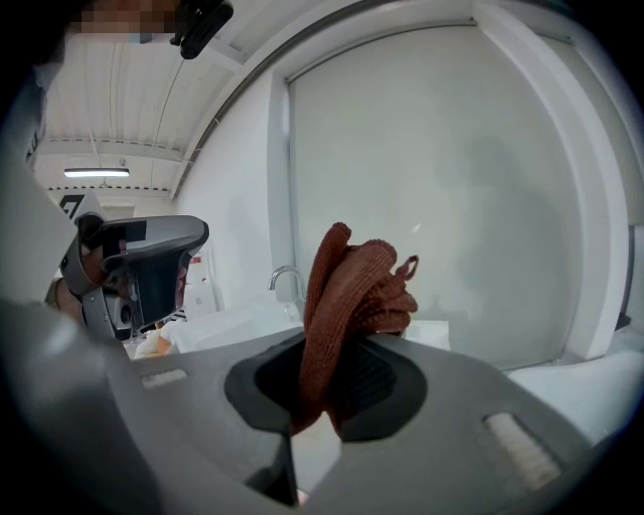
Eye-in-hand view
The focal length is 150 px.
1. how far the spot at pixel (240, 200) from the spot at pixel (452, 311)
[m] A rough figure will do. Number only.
1.34
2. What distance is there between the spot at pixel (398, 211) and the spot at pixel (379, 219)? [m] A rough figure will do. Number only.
0.09
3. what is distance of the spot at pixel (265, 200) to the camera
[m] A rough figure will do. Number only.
0.80
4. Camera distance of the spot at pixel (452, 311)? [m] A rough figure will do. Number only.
0.49
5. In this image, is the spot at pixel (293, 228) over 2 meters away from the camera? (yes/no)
No
